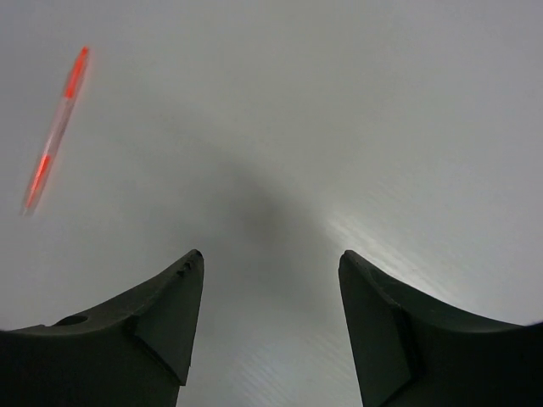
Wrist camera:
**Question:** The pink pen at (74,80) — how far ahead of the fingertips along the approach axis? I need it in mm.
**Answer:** That'd be 175 mm.

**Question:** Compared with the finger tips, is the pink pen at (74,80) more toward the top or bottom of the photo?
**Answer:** The pink pen at (74,80) is closer to the top edge than the finger tips.

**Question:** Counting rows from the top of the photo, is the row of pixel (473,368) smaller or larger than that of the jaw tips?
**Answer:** The row number is larger for pixel (473,368).

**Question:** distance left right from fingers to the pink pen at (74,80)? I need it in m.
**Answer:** 0.161 m left, more or less.

